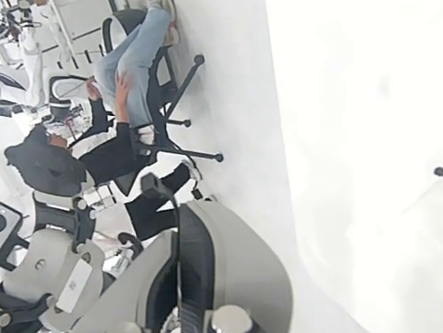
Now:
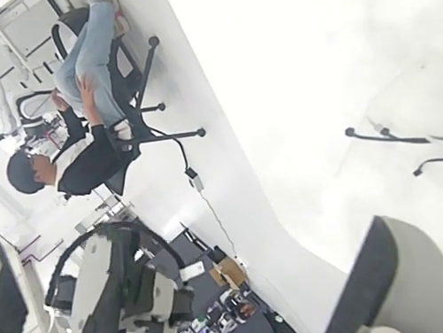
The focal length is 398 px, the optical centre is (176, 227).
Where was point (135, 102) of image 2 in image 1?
[165, 111]
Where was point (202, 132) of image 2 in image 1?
[220, 157]
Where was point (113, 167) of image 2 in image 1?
[127, 167]
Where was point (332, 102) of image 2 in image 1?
[411, 145]
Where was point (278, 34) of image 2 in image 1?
[377, 69]
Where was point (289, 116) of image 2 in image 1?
[355, 151]
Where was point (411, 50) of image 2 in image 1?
out of view
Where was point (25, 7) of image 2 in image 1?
out of view
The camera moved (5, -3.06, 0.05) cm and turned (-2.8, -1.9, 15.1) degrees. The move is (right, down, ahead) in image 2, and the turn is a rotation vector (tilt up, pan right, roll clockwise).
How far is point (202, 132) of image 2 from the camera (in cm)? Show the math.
Same point in image 1: (220, 157)
Lens distortion: small
With the camera's turn undone = (220, 157) rotated by (2.8, 1.9, -15.1) degrees = (211, 126)
Parallax in x = 211 - 202 = 9 px, too small to triangulate
Depth by eye: about 250.1 cm
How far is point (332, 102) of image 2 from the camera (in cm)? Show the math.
Same point in image 1: (411, 145)
Lens distortion: small
With the camera's turn undone = (411, 145) rotated by (2.8, 1.9, -15.1) degrees = (399, 60)
Parallax in x = 399 - 332 = 67 px
Pixels from centre = 399 - 176 = 223 px
Depth = (focal length * move right - pixels from centre * move ahead) / parallax = (398 * 5 - 223 * 0.05) / 67 = (1990 - 11.15) / 67 = 1978.85 / 67 = 29.5 cm
